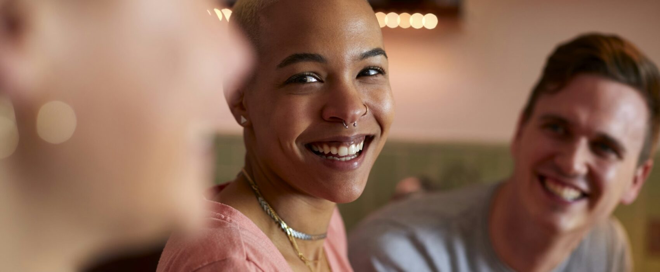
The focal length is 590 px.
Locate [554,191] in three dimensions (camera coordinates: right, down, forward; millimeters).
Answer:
(569, 140, 1501)

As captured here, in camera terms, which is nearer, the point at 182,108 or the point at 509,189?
the point at 182,108

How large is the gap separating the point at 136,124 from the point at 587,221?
1.55 metres

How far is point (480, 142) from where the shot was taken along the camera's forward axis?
2494 millimetres

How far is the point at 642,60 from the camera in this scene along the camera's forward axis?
154cm

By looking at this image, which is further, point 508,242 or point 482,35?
point 482,35

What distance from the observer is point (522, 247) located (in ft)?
5.21

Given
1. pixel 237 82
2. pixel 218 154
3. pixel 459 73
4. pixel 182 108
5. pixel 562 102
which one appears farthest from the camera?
pixel 459 73

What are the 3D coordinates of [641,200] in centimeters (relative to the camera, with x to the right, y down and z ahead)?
(127, 26, 242)

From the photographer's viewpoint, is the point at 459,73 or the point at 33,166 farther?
the point at 459,73

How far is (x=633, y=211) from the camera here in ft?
7.93

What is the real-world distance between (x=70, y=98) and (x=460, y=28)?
2682 millimetres

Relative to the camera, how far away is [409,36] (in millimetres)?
2820

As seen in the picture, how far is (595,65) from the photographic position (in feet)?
4.94

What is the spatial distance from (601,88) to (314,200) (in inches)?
36.5

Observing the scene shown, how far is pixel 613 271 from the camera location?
70.8 inches

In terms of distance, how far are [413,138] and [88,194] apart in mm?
2294

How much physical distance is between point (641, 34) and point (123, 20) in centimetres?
296

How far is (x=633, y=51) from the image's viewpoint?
156cm

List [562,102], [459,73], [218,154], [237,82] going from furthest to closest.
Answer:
[459,73], [218,154], [562,102], [237,82]

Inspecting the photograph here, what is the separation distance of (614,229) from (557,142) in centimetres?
56

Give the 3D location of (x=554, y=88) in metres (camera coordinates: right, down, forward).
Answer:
(0.60, -0.13, 1.58)

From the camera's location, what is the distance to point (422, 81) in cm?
287
